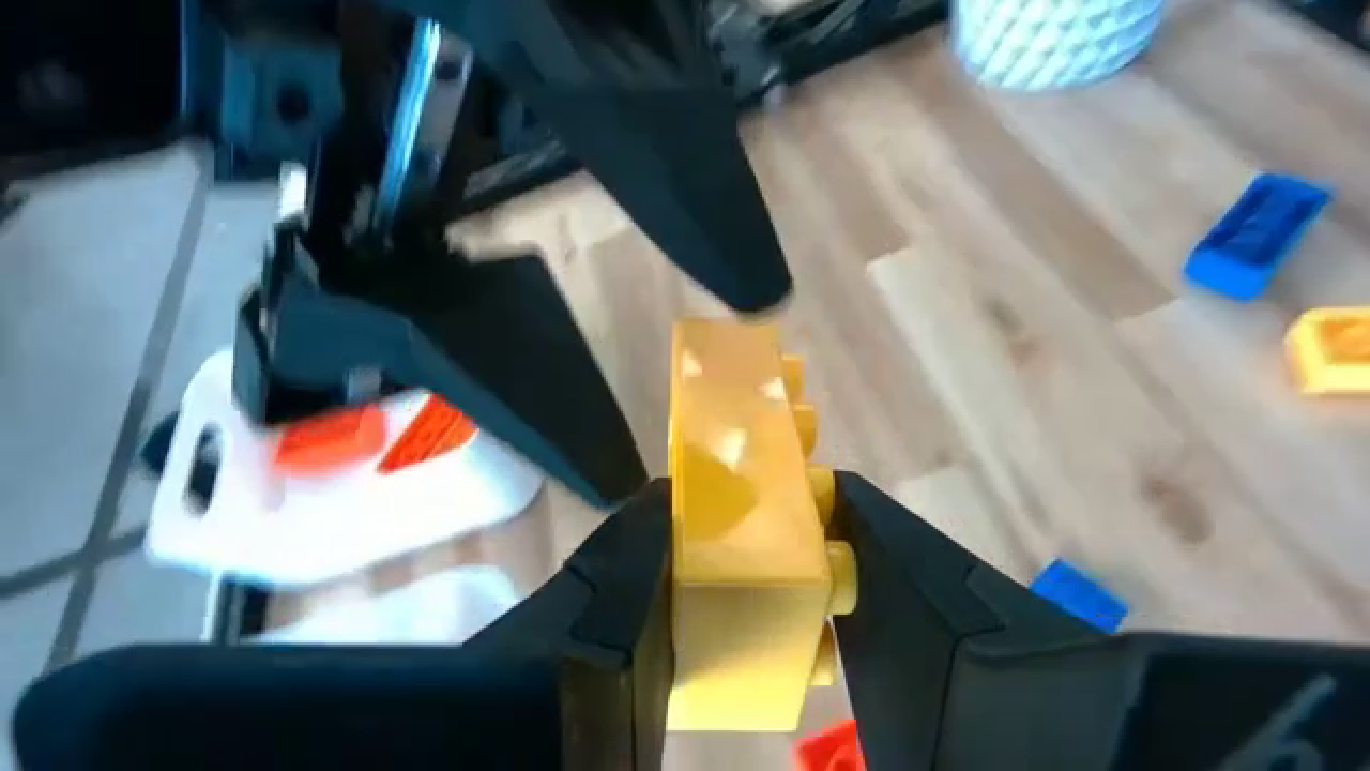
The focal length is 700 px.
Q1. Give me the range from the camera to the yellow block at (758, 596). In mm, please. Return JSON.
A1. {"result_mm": 84}

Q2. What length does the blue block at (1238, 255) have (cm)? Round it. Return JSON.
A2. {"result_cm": 7}

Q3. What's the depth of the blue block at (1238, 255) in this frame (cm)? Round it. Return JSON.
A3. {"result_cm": 33}

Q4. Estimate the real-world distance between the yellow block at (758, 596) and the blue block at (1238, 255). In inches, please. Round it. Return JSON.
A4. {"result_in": 15}

